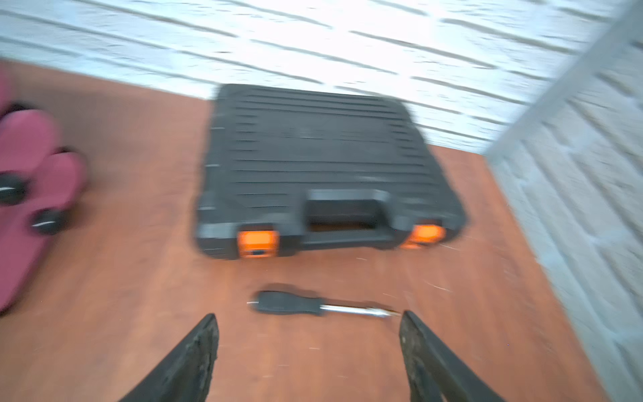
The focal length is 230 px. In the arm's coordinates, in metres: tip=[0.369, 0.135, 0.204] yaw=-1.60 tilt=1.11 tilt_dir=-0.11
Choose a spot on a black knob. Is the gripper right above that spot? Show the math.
Black knob: at (48, 222)
Going straight down, the gripper lands at: (280, 357)
Offset right in the image ~ -0.271 m
Offset up in the image ~ 0.109 m
Image right, in the arm's axes = (cos(yaw), sin(yaw)) = (cos(-1.60), sin(-1.60)) = (-0.029, -1.000)
Image up, in the arm's axes = (-sin(yaw), cos(yaw)) = (1.000, -0.029)
Move = offset right * image right + offset up * image up = -0.271 * (-0.029, -1.000) + 0.109 * (1.000, -0.029) = (0.117, 0.268) m
Goal = tip + move = (0.369, 0.135) + (0.117, 0.268) = (0.486, 0.403) m
Distance to move = sqrt(0.117**2 + 0.268**2) = 0.292 m
Lined up (within 0.02 m)? 0.292 >= 0.02, so no
